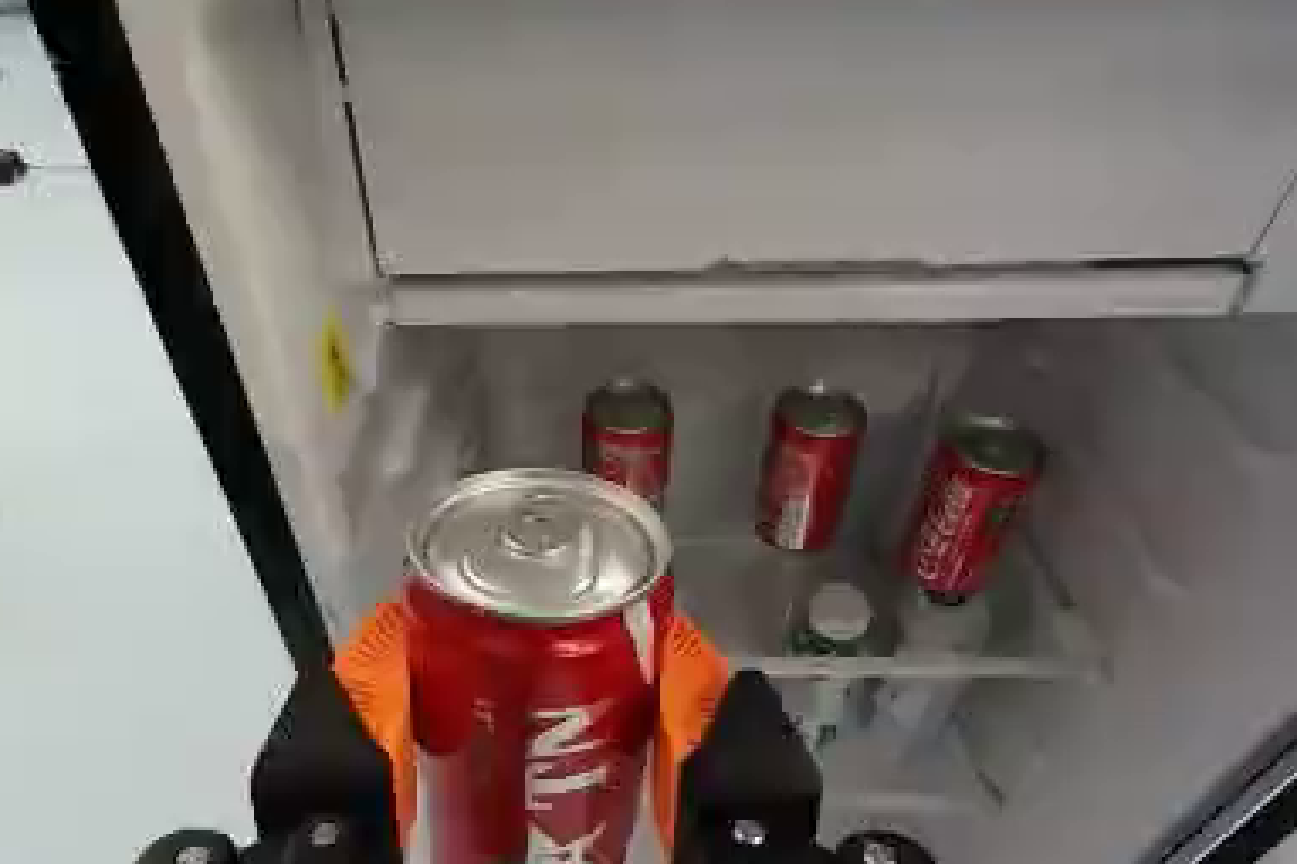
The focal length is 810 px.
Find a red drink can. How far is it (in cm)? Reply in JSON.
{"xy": [628, 418], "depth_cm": 51.9}
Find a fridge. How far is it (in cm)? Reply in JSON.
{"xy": [1132, 113], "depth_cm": 25.9}
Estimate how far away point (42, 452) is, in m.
1.29
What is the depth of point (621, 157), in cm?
26.9
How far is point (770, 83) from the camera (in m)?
0.25
